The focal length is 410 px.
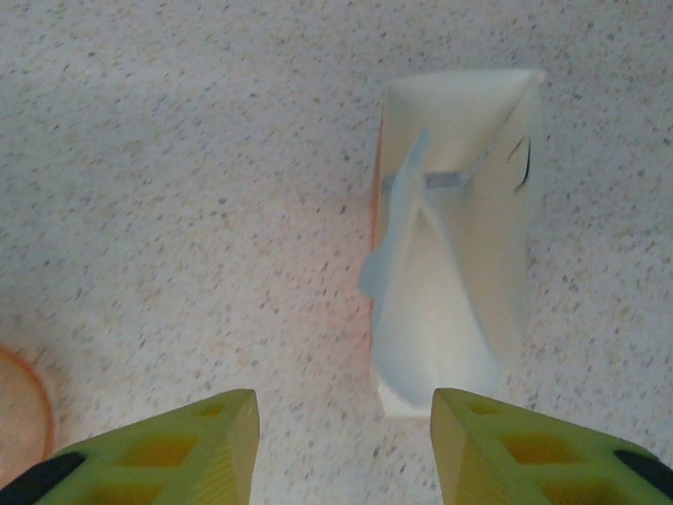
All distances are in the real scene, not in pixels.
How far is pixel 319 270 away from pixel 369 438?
9.5 centimetres

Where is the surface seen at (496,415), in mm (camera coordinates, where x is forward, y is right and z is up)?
(75, 29, -29)

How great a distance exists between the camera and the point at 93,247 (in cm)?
24.2

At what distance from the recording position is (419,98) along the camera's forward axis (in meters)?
0.136

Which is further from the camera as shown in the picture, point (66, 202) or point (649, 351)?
point (66, 202)

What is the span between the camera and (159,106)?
0.256m

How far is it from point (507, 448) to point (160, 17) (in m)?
0.310

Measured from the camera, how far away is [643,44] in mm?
253

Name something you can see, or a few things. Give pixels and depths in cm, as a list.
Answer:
- coffee filter [423, 300]: 22.0 cm

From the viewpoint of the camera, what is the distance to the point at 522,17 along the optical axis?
0.259m

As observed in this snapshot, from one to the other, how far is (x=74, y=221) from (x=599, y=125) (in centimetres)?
32.2

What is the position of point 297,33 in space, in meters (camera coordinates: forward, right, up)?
(0.262, -0.026, 0.143)

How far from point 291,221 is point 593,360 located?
0.185 m

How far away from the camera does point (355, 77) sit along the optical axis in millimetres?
255

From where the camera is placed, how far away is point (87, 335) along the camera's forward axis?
0.767ft

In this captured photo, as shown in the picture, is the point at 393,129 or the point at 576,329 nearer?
the point at 393,129

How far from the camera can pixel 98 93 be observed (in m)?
0.259

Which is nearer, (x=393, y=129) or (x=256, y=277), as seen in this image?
(x=393, y=129)
